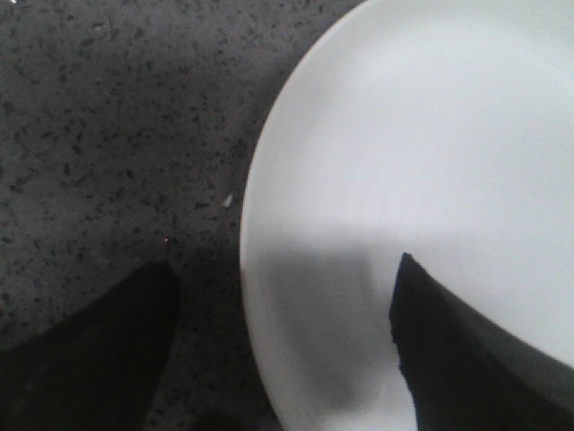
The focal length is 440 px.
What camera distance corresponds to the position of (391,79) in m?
0.161

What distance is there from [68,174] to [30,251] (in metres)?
0.025

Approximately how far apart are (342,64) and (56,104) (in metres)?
0.091

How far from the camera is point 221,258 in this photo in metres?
0.142

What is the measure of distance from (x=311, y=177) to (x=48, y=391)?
0.325 feet

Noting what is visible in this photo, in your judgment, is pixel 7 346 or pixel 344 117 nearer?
pixel 7 346

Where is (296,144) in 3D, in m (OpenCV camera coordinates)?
(0.003, -0.017, 0.142)

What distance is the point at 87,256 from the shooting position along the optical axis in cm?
13.3

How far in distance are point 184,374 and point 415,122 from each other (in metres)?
0.117

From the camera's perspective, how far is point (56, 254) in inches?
5.16

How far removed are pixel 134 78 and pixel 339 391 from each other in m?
0.121

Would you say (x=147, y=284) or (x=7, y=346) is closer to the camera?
(x=147, y=284)

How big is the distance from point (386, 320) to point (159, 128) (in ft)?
0.325

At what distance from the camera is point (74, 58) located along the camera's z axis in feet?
0.459

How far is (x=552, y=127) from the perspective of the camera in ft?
0.581

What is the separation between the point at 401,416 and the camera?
14.7cm

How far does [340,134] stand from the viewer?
0.504ft

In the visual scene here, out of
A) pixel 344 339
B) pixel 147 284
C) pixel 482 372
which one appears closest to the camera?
pixel 482 372

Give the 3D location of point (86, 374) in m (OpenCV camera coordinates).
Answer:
(-0.035, 0.031, 0.077)

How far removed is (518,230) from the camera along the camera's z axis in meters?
0.167

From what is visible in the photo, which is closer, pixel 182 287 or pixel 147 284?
pixel 147 284

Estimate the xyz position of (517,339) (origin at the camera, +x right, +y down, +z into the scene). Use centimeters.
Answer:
(4.2, 2.6, 8.1)

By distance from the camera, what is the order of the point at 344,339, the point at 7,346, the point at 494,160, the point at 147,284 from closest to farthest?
the point at 147,284, the point at 7,346, the point at 344,339, the point at 494,160
